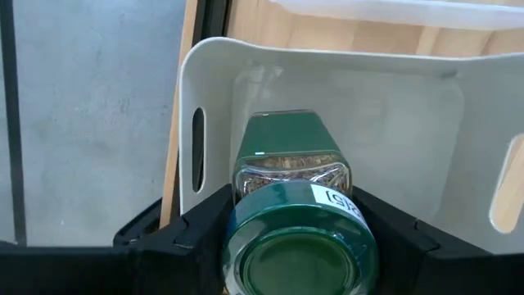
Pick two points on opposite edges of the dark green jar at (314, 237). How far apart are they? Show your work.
Physical span ≈ 3.9 cm
Edges: (226, 237), (372, 237)
Span in the image = 372 - 226 = 146 px
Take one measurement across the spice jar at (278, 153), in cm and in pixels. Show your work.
Physical span ≈ 3.8 cm
Edges: (239, 154), (340, 152)
Span in the image = sqrt((340 - 239)^2 + (154 - 152)^2) = 101 px
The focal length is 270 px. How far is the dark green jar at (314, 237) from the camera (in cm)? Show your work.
Distance from the camera = focal length * physical span / span in the image = 270 * 3.9 / 146 = 7.2 cm
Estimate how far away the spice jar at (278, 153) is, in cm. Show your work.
Distance from the camera = focal length * physical span / span in the image = 270 * 3.8 / 101 = 10.2 cm
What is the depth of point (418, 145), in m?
0.207
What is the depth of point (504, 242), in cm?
15.0
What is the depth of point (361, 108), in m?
0.208
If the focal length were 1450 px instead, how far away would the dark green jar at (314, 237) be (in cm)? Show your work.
Distance from the camera = focal length * physical span / span in the image = 1450 * 3.9 / 146 = 38.7 cm
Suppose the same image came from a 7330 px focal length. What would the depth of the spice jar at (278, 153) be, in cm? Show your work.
Distance from the camera = focal length * physical span / span in the image = 7330 * 3.8 / 101 = 275.8 cm
